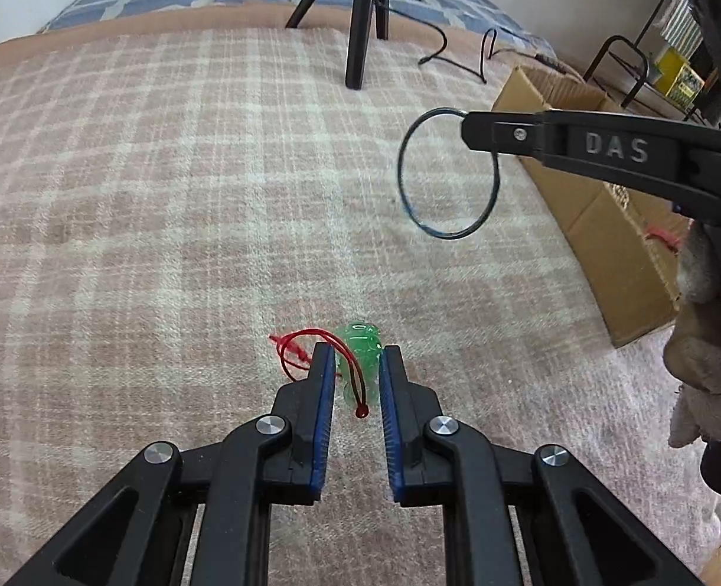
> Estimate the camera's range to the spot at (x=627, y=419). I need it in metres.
around 0.193 metres
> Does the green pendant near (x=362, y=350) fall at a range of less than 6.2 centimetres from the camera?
no
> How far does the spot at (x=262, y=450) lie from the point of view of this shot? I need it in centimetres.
around 7.2 centimetres
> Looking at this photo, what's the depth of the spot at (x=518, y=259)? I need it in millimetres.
around 231 millimetres
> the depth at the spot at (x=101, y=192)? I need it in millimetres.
around 179 millimetres
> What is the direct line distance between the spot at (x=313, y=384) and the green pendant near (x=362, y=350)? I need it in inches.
around 1.2 inches
